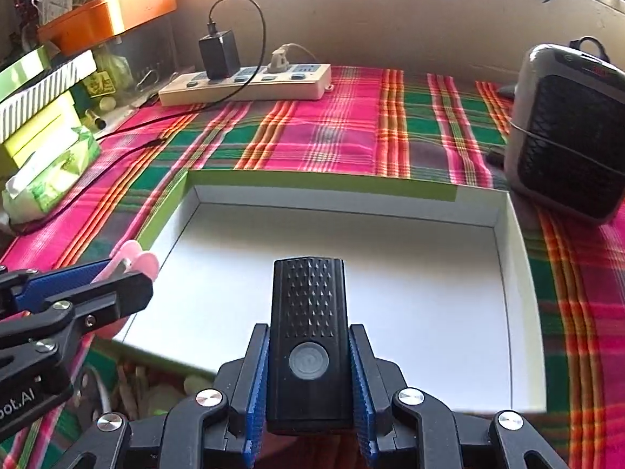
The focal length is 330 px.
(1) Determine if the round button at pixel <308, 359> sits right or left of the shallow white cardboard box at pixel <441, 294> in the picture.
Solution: left
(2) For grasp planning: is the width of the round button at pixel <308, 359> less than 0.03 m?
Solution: yes
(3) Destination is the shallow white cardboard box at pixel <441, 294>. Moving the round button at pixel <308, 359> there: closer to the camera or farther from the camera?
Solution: farther
